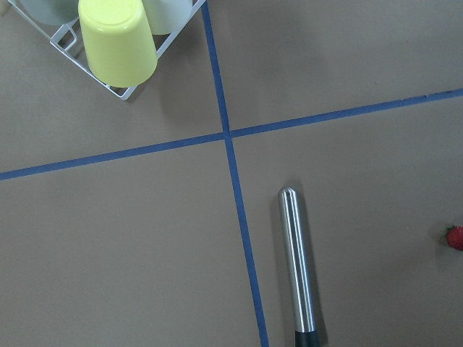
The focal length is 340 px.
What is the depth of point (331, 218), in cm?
42.9
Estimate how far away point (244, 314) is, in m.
0.423
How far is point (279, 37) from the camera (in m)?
0.453
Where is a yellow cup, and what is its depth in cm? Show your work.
Position in the image: (116, 32)
Opposite edges: (85, 47), (150, 33)
Size in pixels = sqrt((150 - 85)^2 + (47 - 33)^2) = 66 px
Real size: about 6.4 cm
Distance = focal length * real size / size in pixels = 340 * 6.4 / 66 = 33.0 cm
